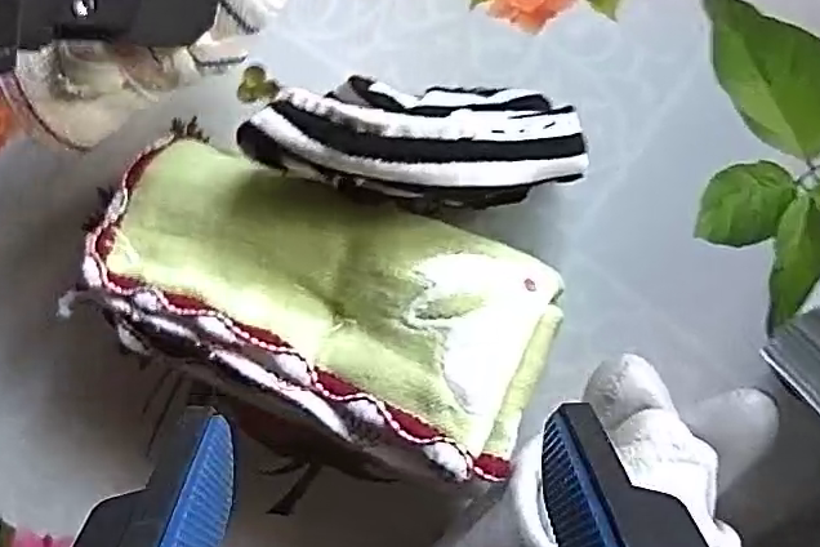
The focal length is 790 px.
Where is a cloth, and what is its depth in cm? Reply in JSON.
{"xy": [400, 330], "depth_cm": 16.6}
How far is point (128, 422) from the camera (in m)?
0.219
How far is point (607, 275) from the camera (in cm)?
19.3
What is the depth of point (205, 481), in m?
0.104
